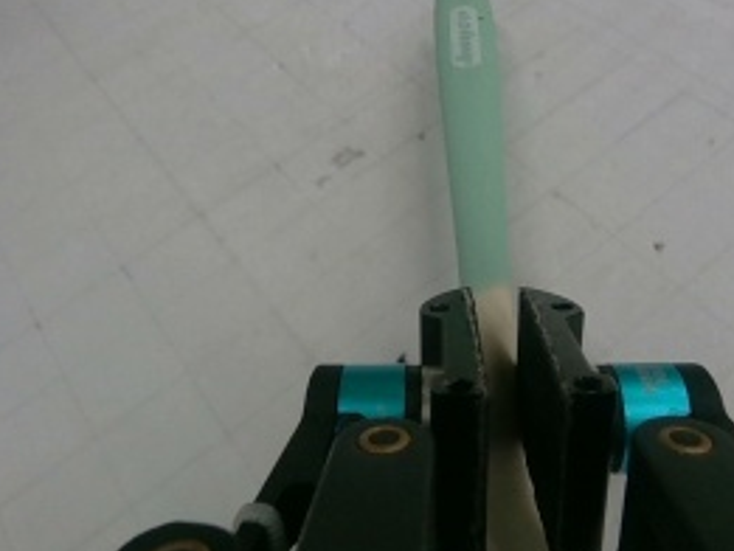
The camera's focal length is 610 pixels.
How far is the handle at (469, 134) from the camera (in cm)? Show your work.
Physical size ~ 1.4 cm
Edge pixels: (446, 137), (502, 132)
Size in pixels = sqrt((502 - 446)**2 + (137 - 132)**2) = 56 px
Distance from the camera = focal length * physical size / size in pixels = 610 * 1.4 / 56 = 15.2 cm
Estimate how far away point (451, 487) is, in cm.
7.5
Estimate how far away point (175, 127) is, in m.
0.178
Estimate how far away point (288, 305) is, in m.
0.142
